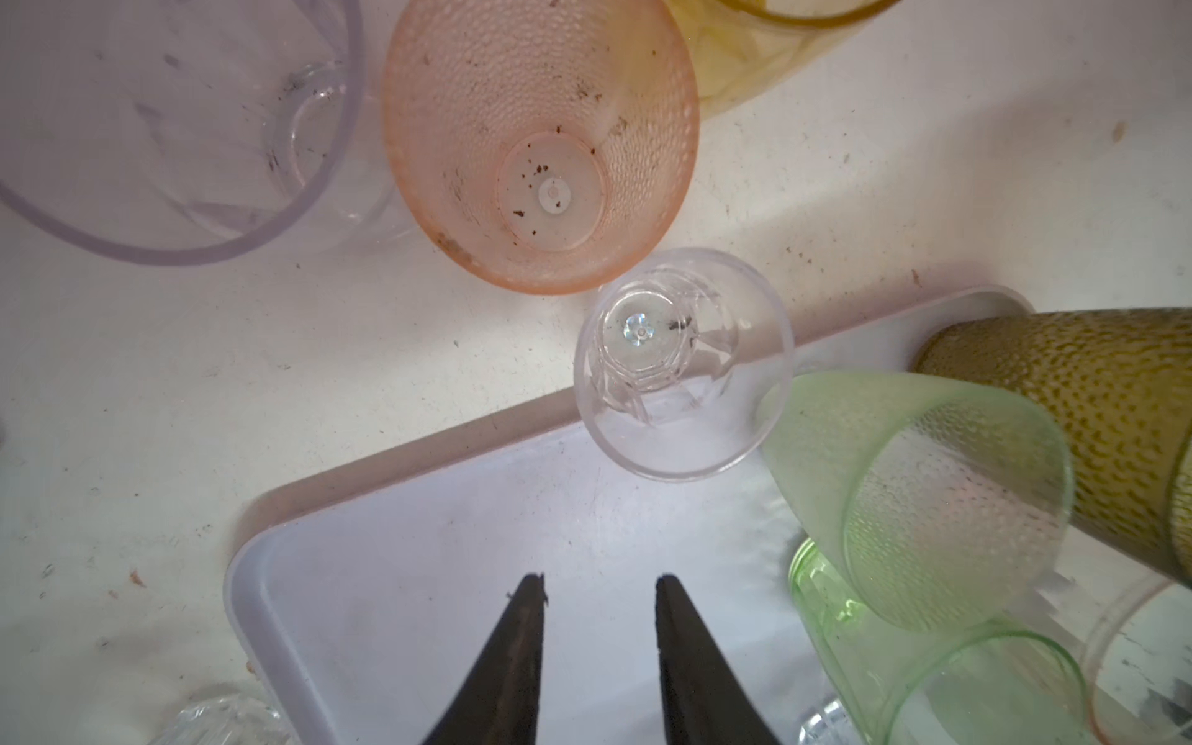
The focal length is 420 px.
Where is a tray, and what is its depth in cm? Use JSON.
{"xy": [366, 591], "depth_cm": 19.3}
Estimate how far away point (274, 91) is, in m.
0.156
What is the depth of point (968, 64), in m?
0.177
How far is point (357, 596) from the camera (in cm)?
19.3
